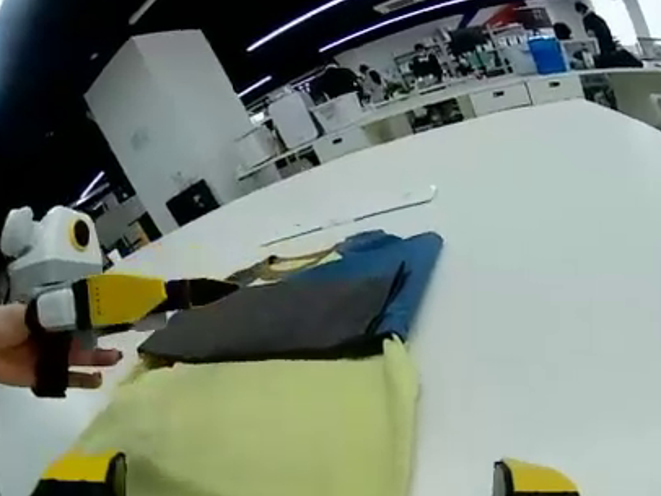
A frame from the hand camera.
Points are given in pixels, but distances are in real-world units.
(1) dist pixel 549,62 to pixel 440,316?
Solution: roughly 247.1 cm
(2) dist pixel 435,428 to pixel 240,165?
Solution: roughly 290.1 cm
(3) dist pixel 541,241 to pixel 310,243?
Solution: roughly 29.6 cm
